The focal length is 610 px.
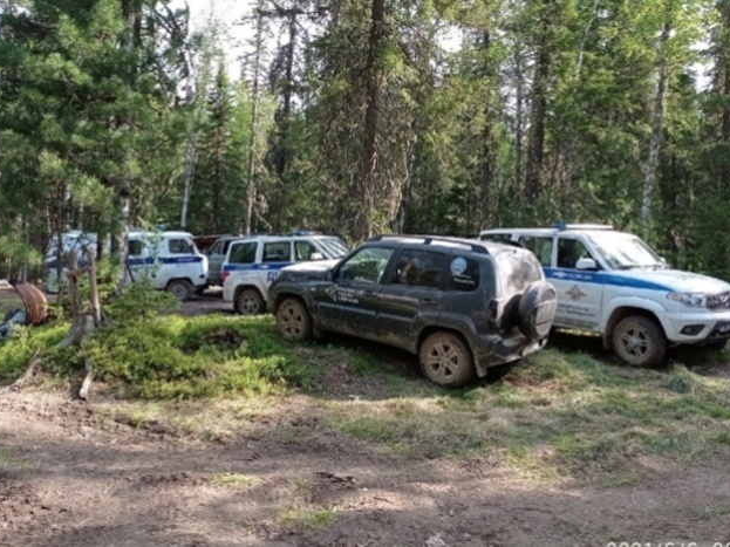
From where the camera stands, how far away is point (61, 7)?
9.01 meters

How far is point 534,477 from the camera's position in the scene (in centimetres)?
530

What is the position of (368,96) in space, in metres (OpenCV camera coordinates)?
(0.07, -3.61, 12.56)

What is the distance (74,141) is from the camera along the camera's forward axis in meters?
8.37

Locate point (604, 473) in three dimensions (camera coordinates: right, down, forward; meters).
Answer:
(2.10, 1.76, 5.36)

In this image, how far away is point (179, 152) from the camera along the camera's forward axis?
9791 mm

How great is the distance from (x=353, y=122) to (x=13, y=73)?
619 centimetres

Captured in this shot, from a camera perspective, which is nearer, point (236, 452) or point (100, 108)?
point (236, 452)

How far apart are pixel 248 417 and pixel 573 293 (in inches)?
221

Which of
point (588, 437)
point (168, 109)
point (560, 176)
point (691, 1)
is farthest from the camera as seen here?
point (560, 176)

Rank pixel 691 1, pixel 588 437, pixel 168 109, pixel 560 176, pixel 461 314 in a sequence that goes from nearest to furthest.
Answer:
pixel 588 437 → pixel 461 314 → pixel 168 109 → pixel 691 1 → pixel 560 176

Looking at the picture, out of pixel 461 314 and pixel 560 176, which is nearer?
pixel 461 314

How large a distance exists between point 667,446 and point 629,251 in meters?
4.84

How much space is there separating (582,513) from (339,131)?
10071 millimetres

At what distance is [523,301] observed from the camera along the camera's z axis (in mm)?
7493

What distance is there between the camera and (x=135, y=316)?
925cm

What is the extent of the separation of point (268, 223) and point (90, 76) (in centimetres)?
1976

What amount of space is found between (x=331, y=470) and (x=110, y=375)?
400 cm

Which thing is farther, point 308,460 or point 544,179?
point 544,179

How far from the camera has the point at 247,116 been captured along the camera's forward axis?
27479mm

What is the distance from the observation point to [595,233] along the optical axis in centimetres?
1006

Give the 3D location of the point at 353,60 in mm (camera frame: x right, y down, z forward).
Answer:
(-237, -4347, 12537)

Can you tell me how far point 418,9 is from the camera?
12484 mm
